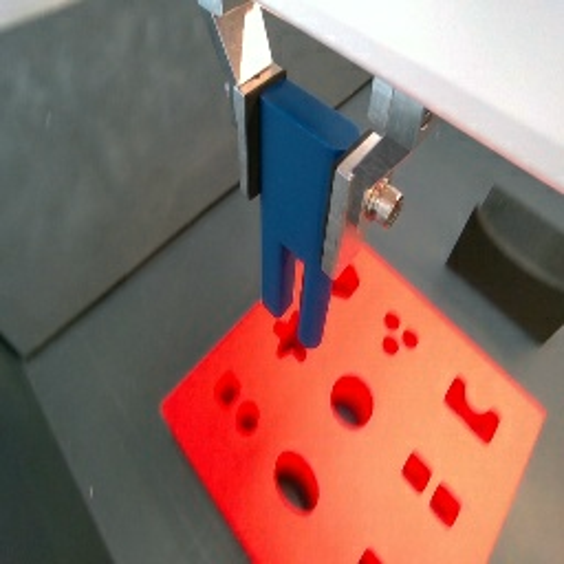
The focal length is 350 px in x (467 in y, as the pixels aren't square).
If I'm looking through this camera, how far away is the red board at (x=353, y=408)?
31.9 centimeters
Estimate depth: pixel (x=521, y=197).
47.7 centimeters
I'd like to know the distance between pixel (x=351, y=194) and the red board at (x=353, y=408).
23.7 centimeters
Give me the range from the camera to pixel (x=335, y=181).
11.5 centimeters
